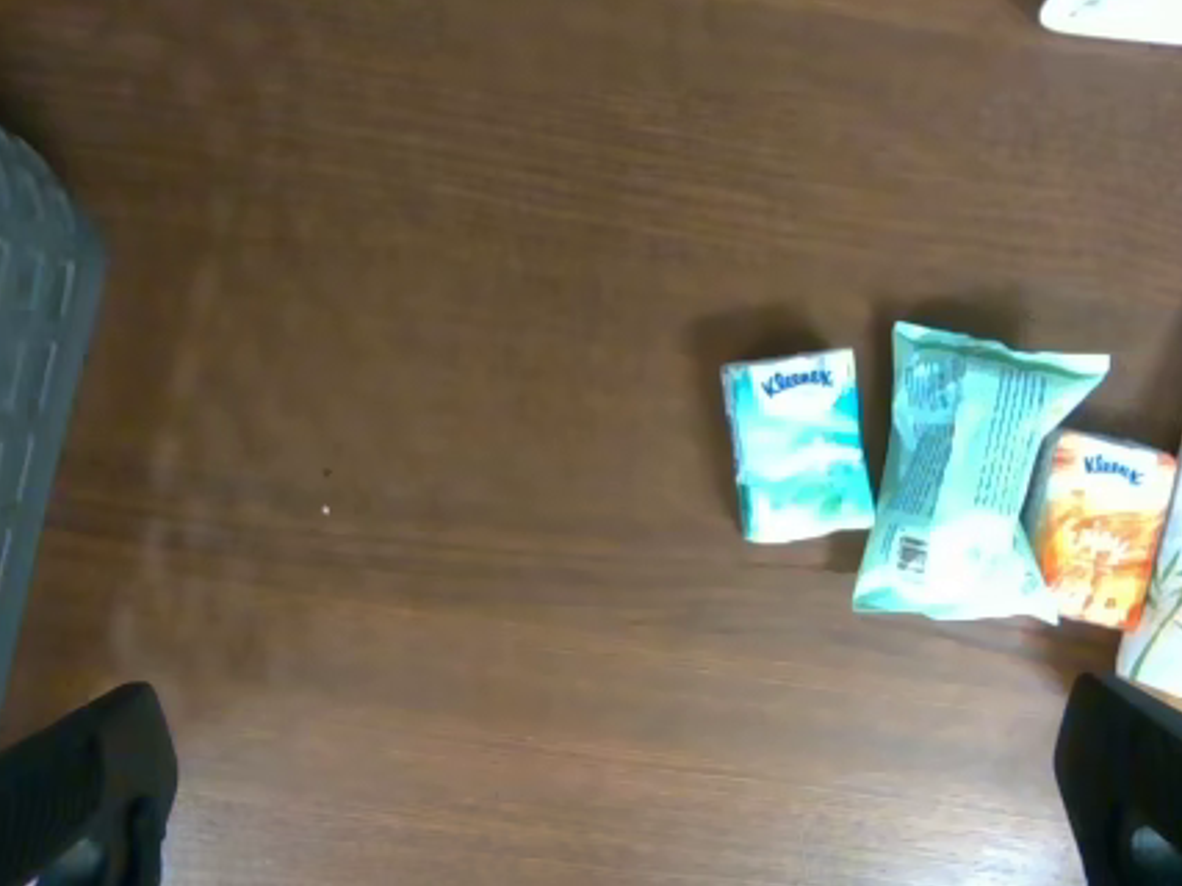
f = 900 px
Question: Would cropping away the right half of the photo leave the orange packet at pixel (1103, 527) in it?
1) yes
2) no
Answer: 2

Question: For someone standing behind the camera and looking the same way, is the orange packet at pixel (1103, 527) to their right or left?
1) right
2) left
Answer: 1

